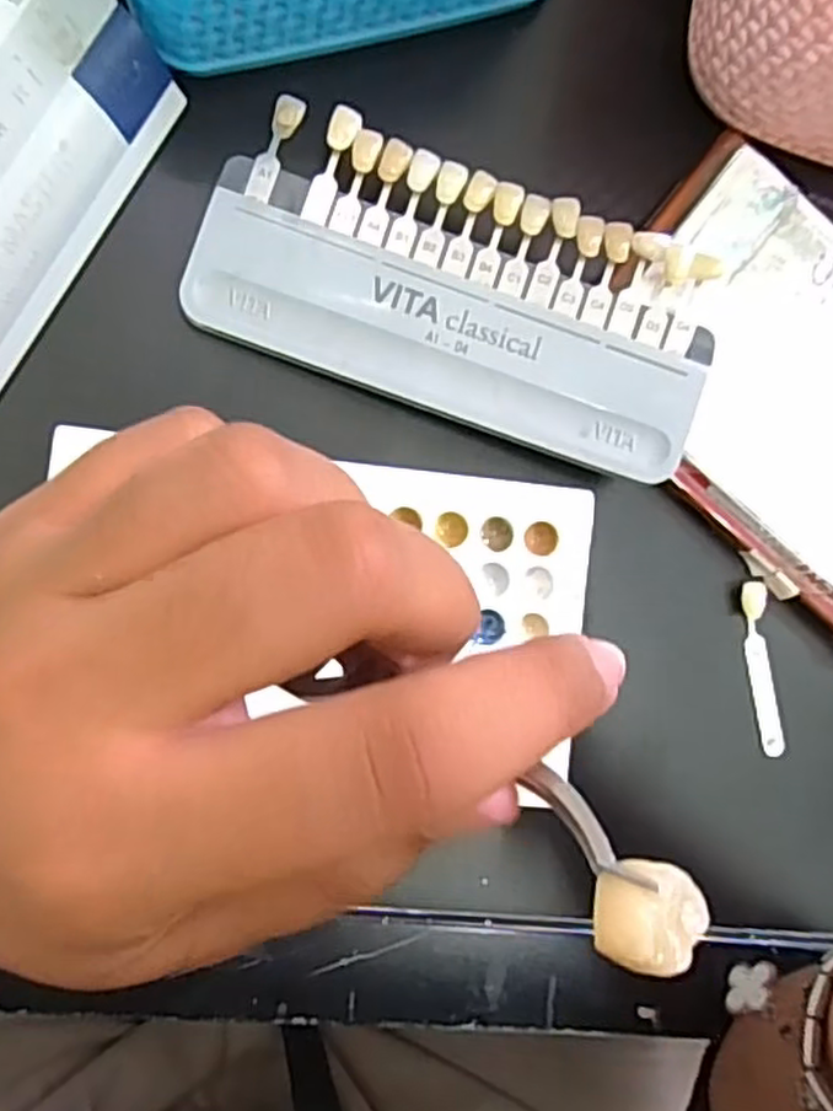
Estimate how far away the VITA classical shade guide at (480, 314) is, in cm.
23.3
